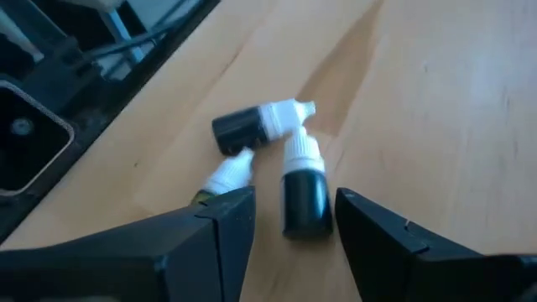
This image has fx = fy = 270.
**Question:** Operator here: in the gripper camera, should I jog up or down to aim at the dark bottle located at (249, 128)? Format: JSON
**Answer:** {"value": "up"}

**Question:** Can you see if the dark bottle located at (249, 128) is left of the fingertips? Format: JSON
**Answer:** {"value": true}

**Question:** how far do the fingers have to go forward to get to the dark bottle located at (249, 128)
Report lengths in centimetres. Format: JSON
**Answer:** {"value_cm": 2.4}

